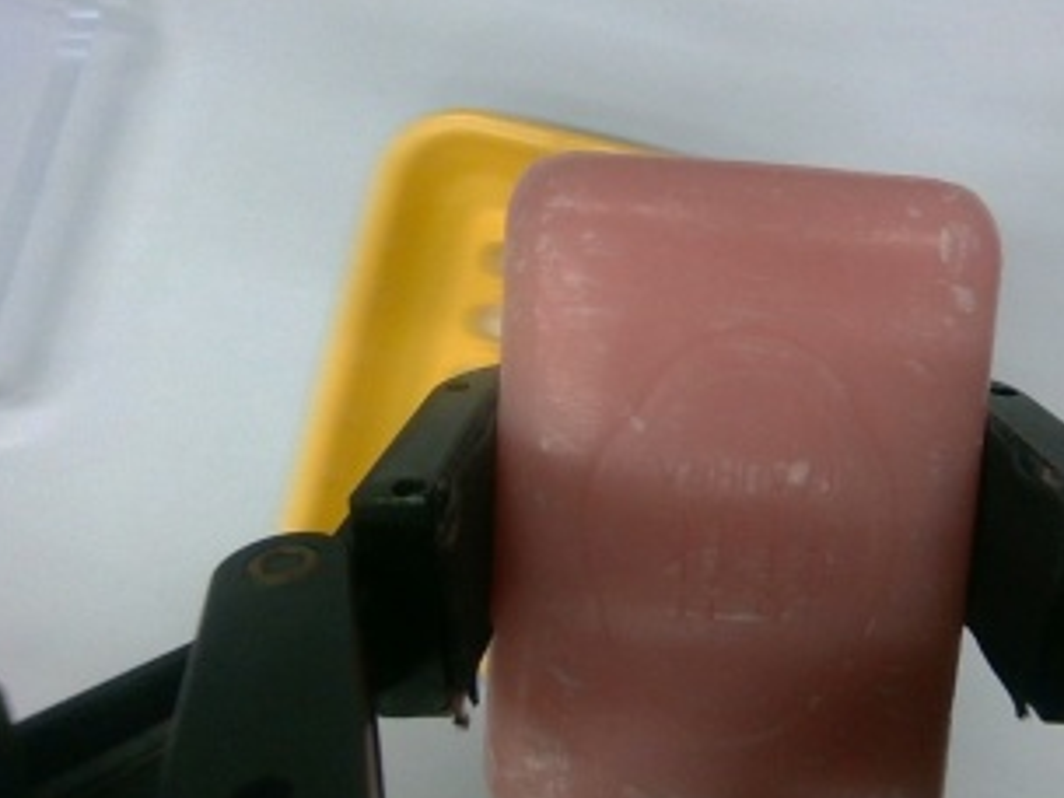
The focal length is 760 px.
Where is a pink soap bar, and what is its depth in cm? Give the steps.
Pixel: (750, 306)
Edge pixels: (502, 478), (974, 503)
Size in the image = sqrt((974 - 502)^2 + (503 - 478)^2) = 473 px
True size: about 4.9 cm
Depth = focal length * true size / size in the image = 760 * 4.9 / 473 = 7.9 cm
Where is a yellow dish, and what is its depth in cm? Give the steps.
Pixel: (418, 313)
Edge pixels: (299, 468), (528, 125)
Size in the image = sqrt((528 - 299)^2 + (468 - 125)^2) = 412 px
True size: about 9.8 cm
Depth = focal length * true size / size in the image = 760 * 9.8 / 412 = 18.1 cm
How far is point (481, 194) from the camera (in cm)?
20.1
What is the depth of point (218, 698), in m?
0.05
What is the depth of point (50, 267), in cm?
21.9
